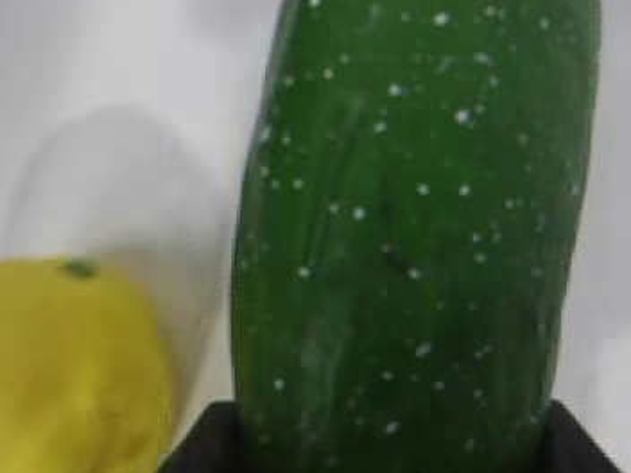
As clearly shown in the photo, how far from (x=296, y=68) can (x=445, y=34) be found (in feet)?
0.05

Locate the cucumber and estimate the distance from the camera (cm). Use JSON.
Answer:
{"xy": [414, 239], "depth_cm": 8.8}

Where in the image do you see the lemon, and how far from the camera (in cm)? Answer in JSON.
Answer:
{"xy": [4, 436], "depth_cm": 14.0}

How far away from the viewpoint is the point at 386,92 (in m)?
0.09

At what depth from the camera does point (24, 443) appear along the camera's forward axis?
0.14m

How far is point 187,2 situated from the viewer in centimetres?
16.7

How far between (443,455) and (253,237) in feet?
0.10

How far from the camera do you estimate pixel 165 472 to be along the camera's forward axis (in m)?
0.10

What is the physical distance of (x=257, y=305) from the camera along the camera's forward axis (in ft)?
0.32

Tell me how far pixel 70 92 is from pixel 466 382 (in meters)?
0.12

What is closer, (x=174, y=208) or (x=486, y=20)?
(x=486, y=20)

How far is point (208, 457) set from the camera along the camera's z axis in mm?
99

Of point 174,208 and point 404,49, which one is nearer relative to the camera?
point 404,49

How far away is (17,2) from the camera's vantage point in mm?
177

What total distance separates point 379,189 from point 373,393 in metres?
0.02

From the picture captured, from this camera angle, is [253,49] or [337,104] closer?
[337,104]

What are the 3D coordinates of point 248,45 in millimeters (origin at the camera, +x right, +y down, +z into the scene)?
(-12, -35, 165)

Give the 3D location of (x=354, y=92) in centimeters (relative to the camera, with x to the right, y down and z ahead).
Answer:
(0.4, -1.5, 9.0)

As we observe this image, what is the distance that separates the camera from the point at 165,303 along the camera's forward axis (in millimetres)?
175
